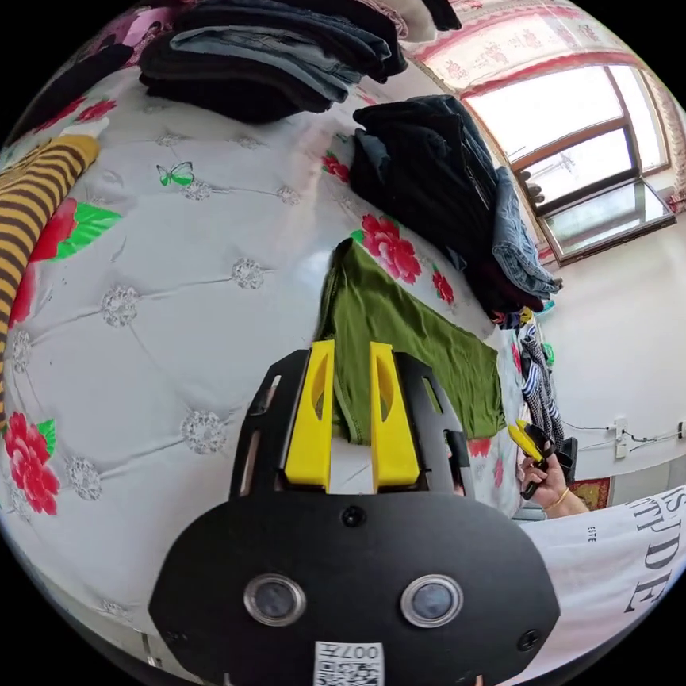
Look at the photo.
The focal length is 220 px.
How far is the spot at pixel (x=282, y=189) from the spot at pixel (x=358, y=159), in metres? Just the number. 0.237
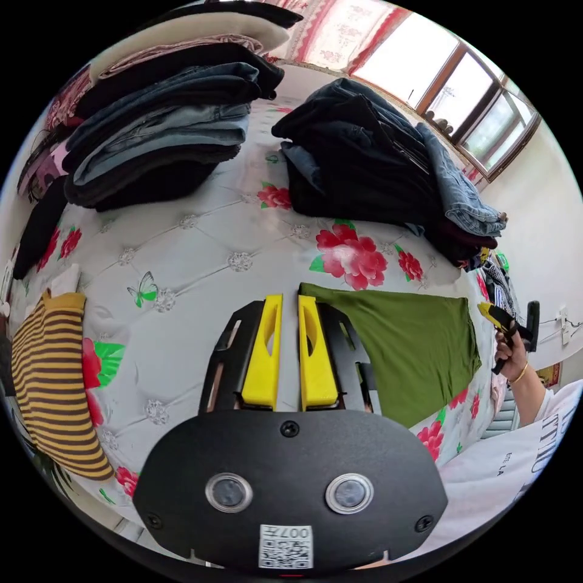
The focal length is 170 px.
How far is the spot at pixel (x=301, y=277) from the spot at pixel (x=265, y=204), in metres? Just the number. 0.175
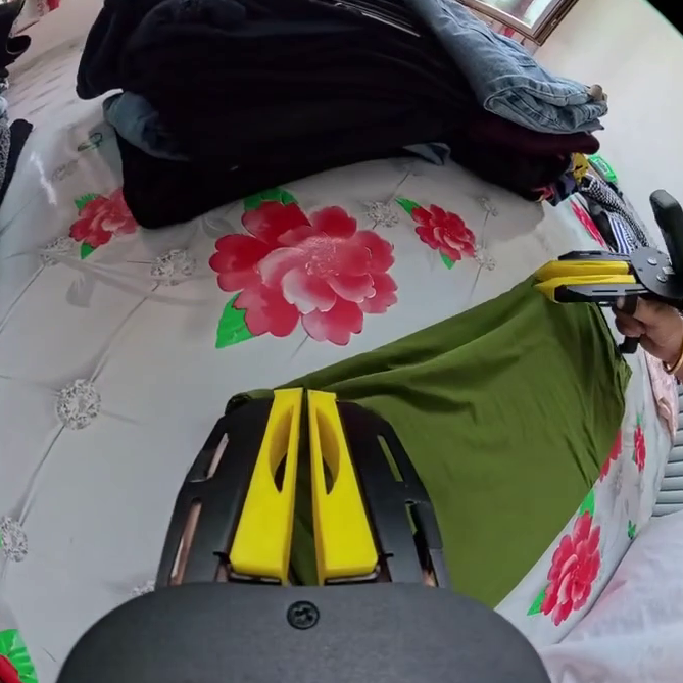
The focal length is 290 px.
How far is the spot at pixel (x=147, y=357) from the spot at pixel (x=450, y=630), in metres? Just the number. 0.217
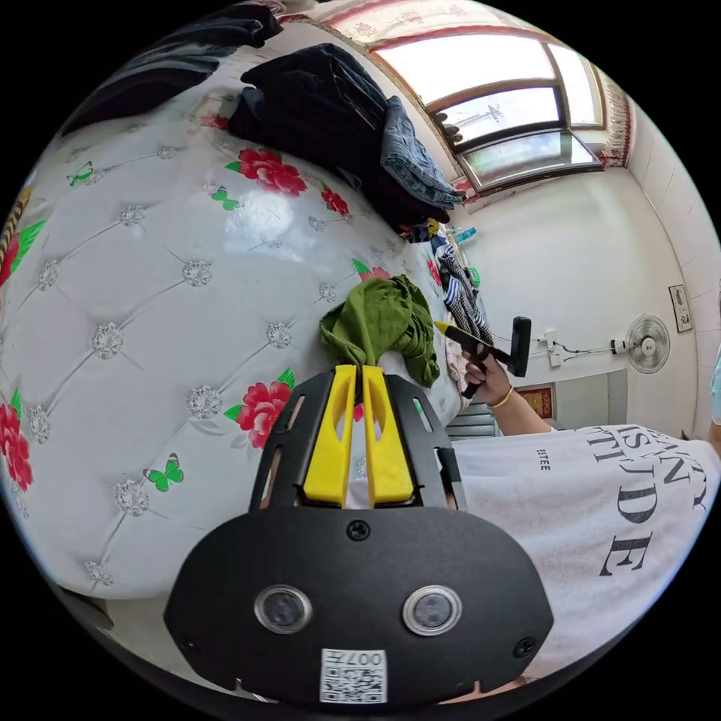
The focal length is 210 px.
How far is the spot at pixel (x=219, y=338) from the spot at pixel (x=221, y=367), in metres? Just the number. 0.034
